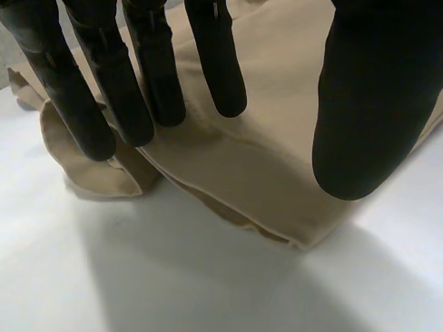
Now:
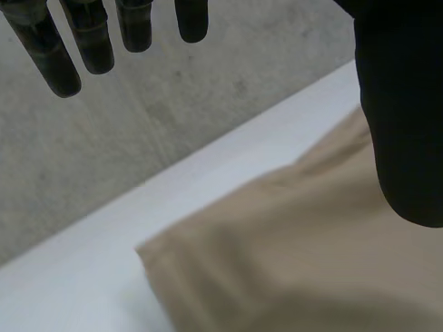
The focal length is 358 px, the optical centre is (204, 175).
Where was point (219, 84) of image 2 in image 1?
out of view
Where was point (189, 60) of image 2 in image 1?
out of view
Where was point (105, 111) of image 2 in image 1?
out of view
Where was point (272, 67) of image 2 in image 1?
out of view
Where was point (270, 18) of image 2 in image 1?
out of view
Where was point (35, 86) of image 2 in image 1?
out of view
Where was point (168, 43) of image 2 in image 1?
out of view
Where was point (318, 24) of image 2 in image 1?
out of view
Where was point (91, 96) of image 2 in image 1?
out of view
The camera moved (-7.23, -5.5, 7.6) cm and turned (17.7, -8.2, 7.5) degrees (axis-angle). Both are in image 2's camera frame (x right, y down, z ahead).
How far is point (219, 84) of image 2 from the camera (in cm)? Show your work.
Same point in image 1: out of view, so can't triangulate
Depth by eye ≈ 66.2 cm
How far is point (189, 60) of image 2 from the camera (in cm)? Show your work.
Same point in image 1: out of view, so can't triangulate
Depth by eye ≈ 64.0 cm
